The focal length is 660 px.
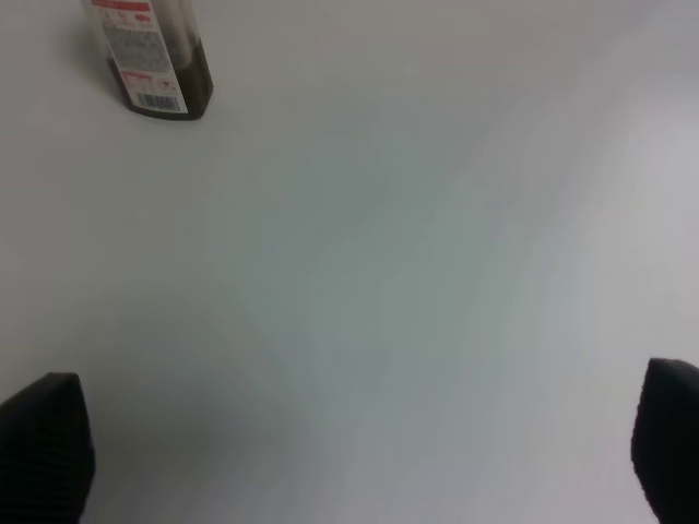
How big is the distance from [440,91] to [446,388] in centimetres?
23.1

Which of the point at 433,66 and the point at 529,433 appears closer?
the point at 529,433

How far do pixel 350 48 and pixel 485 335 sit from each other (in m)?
0.255

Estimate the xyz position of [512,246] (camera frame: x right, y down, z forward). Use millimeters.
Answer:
(101, -10, 417)

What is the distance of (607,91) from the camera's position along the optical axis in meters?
0.493

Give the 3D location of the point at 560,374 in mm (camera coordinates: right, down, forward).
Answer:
(116, 62, 372)

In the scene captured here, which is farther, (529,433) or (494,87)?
(494,87)

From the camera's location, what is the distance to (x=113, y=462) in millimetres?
339

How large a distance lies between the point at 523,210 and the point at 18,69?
1.230 ft

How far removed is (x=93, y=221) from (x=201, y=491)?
186 mm

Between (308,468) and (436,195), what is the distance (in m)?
0.194

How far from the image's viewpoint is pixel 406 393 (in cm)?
36.3

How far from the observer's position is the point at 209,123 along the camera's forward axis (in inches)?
18.36

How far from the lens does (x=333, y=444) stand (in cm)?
34.7

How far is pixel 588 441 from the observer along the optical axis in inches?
13.86

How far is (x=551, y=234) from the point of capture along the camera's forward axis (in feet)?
1.389

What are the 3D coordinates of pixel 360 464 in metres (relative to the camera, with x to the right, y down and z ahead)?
(0.005, 0.103, 0.342)

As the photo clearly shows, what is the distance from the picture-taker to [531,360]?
1.233 ft

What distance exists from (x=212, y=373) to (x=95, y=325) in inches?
2.93

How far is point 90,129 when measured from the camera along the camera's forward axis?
46.0 cm
